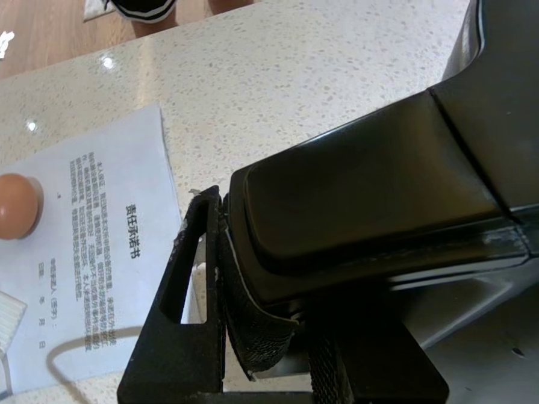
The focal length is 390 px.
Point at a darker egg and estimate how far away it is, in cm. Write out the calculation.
Pixel: (9, 206)
Opposite edges: (12, 173), (12, 239)
Size in the image = 239 - 173 = 66 px
Real size: about 5.8 cm
Depth = focal length * real size / size in the image = 390 * 5.8 / 66 = 34.3 cm
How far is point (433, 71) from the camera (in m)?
0.276
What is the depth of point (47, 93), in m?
0.401
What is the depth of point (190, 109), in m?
0.335
